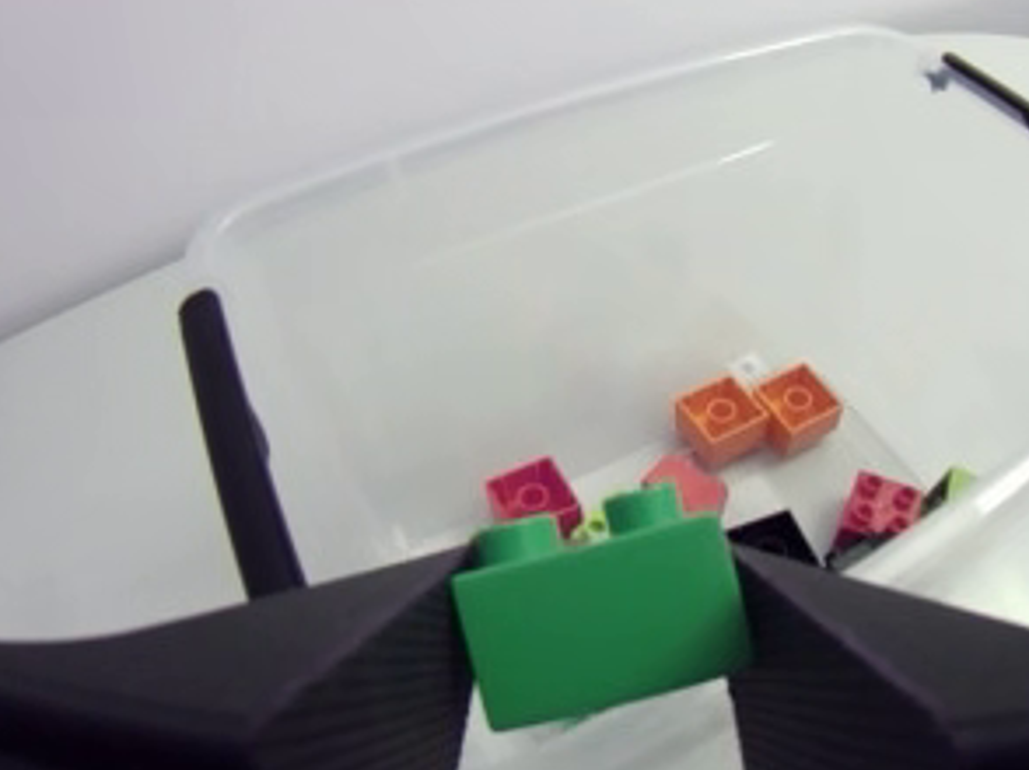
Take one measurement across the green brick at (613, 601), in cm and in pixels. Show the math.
Actual span ≈ 3.1 cm
Opposite edges: (465, 639), (733, 571)
Apparent span = √((733 - 465)² + (639 - 571)²) = 276 px
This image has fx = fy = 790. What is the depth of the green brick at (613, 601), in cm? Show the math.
Depth = focal length × actual span / apparent span = 790 × 3.1 / 276 = 8.9 cm
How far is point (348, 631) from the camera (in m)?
0.061
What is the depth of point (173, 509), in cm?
35.1
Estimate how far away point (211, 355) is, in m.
0.172
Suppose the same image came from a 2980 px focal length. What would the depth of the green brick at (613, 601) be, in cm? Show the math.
Depth = focal length × actual span / apparent span = 2980 × 3.1 / 276 = 33.5 cm
